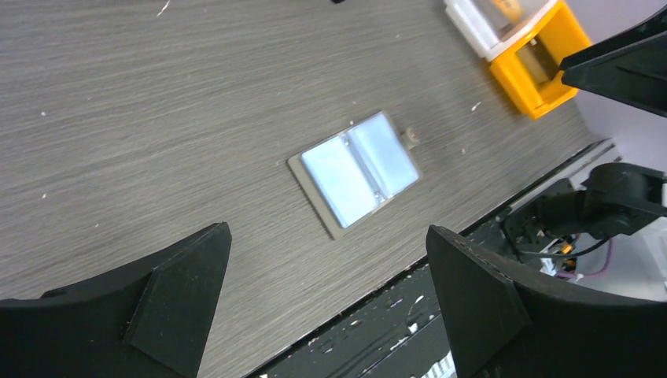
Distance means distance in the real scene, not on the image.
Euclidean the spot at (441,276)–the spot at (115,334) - 4 inches.
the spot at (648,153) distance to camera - 25 inches.
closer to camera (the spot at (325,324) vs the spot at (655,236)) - The spot at (325,324).
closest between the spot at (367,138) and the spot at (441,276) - The spot at (441,276).
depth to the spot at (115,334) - 3 inches.
